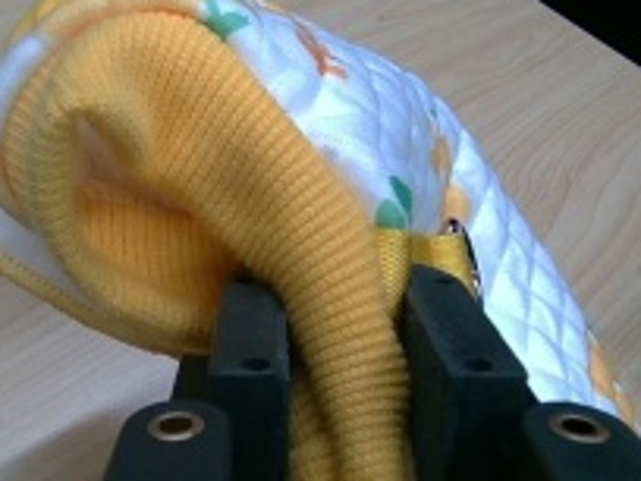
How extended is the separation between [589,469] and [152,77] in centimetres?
6.9

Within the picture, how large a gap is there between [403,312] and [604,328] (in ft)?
0.822

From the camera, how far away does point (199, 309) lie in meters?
0.105

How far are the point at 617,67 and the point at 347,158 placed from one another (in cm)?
40.8

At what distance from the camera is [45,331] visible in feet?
0.842

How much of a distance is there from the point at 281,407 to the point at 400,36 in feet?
1.266

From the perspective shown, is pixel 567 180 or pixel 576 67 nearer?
pixel 567 180

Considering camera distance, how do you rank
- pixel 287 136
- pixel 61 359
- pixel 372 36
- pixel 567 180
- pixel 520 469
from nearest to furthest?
pixel 520 469 < pixel 287 136 < pixel 61 359 < pixel 567 180 < pixel 372 36

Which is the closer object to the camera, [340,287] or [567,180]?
[340,287]

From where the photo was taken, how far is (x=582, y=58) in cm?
45.2

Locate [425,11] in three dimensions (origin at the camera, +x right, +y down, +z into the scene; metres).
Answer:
(0.067, -0.147, 0.454)

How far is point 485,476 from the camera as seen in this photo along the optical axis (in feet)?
0.255

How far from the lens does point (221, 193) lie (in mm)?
93

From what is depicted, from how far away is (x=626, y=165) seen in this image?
0.393 metres

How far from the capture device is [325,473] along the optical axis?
8.8cm

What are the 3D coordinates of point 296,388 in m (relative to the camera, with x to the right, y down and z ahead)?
(-0.003, 0.020, 0.093)

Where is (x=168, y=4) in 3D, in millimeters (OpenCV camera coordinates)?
(-21, -33, 95)

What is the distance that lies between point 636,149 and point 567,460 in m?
0.379

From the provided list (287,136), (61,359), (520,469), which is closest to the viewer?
(520,469)

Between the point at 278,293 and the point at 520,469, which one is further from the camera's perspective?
the point at 278,293

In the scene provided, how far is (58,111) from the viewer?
8.8 cm

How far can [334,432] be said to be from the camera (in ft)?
0.291
